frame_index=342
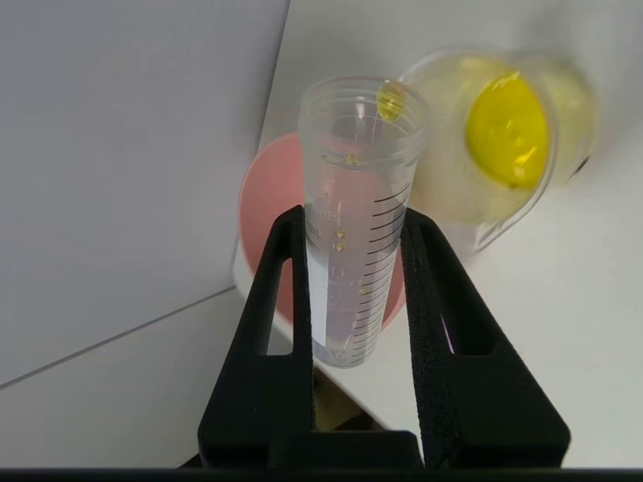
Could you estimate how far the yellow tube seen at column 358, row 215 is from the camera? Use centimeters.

11.1 centimeters

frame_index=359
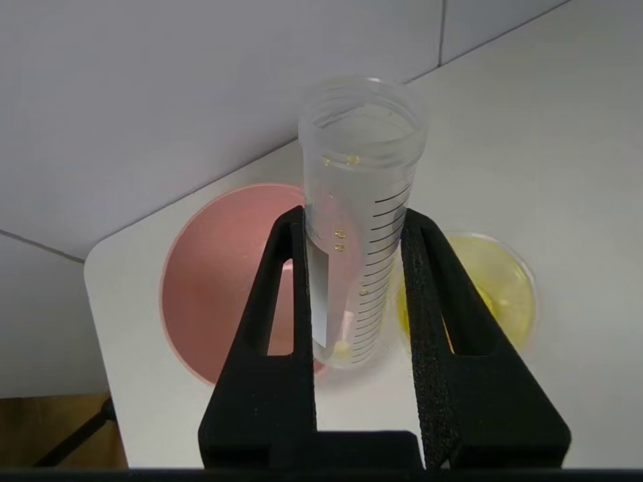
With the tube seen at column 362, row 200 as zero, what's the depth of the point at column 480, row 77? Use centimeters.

29.3 centimeters

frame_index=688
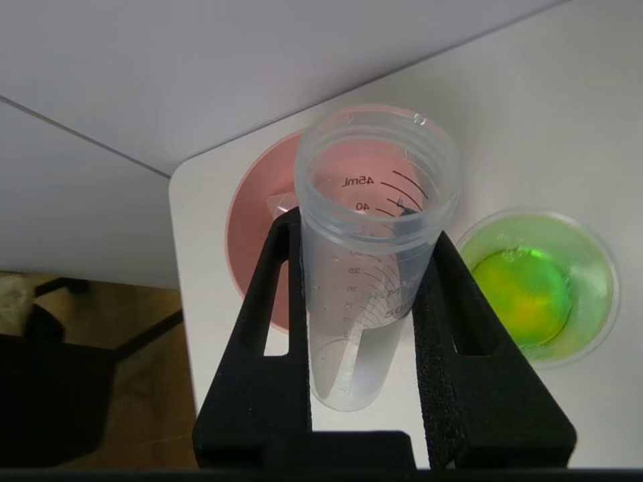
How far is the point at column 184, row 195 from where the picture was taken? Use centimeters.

44.2 centimeters

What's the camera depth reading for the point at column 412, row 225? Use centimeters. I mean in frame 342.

12.1 centimeters

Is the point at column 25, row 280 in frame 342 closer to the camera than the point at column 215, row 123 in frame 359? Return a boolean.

true

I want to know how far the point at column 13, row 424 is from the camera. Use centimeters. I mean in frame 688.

72.7 centimeters

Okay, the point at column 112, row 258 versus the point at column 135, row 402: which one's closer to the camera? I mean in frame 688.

the point at column 112, row 258

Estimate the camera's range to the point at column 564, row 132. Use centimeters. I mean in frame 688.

32.7 centimeters

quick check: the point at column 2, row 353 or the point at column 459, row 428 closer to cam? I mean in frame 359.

the point at column 459, row 428

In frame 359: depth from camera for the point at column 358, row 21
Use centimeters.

31.9 centimeters

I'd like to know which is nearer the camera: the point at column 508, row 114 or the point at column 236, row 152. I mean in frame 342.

the point at column 508, row 114

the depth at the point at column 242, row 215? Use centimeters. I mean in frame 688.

33.4 centimeters

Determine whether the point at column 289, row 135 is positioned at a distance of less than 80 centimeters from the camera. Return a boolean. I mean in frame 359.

true

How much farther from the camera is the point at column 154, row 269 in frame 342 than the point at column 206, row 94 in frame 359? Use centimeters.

8.0 centimeters

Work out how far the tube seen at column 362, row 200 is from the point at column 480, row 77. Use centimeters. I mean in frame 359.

35.4 centimeters

